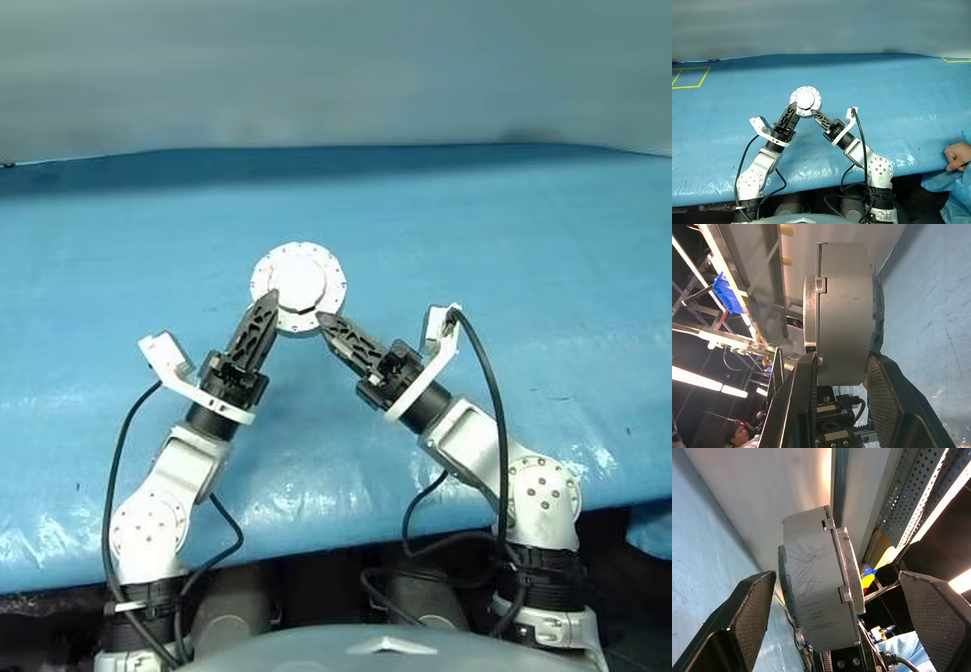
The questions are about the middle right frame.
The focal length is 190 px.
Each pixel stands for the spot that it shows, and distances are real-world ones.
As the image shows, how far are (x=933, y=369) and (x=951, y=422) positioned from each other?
0.070 m

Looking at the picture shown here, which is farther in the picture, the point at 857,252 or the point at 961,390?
the point at 961,390

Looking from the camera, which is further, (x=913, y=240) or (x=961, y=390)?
(x=913, y=240)

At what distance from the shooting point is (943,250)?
307 millimetres

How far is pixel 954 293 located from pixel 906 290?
16.6cm

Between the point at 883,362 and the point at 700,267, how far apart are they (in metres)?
1.259

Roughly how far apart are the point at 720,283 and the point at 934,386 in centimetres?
63.6

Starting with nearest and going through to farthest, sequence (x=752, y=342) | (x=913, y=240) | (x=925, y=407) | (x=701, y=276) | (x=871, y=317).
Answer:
(x=925, y=407)
(x=871, y=317)
(x=913, y=240)
(x=701, y=276)
(x=752, y=342)

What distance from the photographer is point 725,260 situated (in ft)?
1.368

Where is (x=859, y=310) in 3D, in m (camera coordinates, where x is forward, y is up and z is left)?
(0.088, 0.012, -0.019)

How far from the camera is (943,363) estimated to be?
0.232 metres

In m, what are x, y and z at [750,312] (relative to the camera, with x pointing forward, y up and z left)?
(0.676, 0.089, 0.255)

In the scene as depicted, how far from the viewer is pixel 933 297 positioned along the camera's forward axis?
0.972 ft

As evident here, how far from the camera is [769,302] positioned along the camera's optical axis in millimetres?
891

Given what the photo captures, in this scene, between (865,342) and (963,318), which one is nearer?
(865,342)

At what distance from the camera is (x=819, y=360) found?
0.307ft

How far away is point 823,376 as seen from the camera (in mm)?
99

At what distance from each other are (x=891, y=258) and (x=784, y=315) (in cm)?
70.8

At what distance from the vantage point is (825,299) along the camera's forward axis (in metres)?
0.089

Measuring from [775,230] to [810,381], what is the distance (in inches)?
26.47

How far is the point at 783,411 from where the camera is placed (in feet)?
0.201

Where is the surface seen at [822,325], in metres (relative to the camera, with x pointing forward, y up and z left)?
(0.089, 0.006, -0.001)

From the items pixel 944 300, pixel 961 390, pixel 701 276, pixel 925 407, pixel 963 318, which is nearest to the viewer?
pixel 925 407
